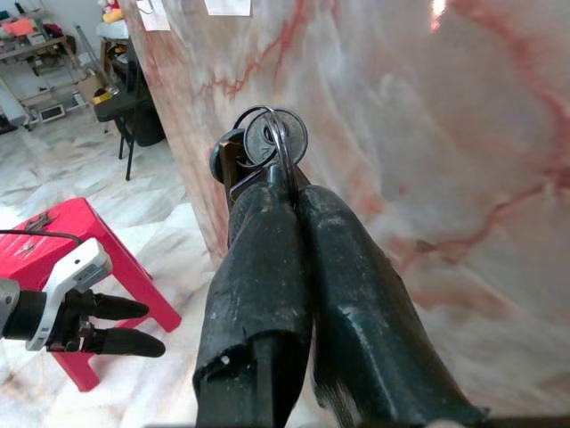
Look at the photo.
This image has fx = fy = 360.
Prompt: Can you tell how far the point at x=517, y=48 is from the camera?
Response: 4.5 inches, roughly.

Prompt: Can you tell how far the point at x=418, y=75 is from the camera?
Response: 5.9 inches, roughly.

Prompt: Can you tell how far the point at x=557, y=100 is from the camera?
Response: 4.3 inches, roughly.

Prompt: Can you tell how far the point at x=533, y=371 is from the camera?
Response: 6.2 inches, roughly.

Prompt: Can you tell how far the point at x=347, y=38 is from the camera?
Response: 7.0 inches, roughly.

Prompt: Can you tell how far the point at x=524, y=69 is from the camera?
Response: 4.5 inches, roughly.

